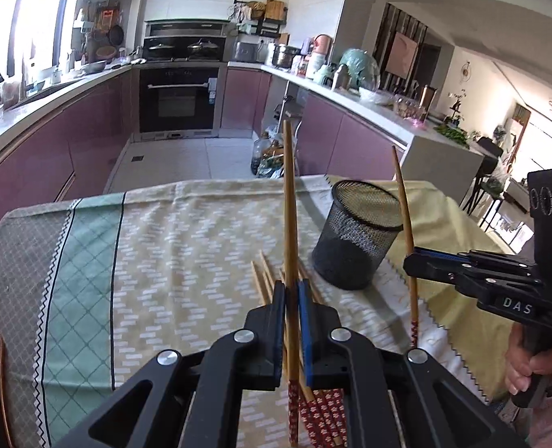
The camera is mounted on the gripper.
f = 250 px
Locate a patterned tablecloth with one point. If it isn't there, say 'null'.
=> (158,269)
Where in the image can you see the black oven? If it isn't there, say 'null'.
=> (178,98)
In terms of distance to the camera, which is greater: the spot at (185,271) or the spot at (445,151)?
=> the spot at (445,151)
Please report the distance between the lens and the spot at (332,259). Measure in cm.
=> 26.5 centimetres
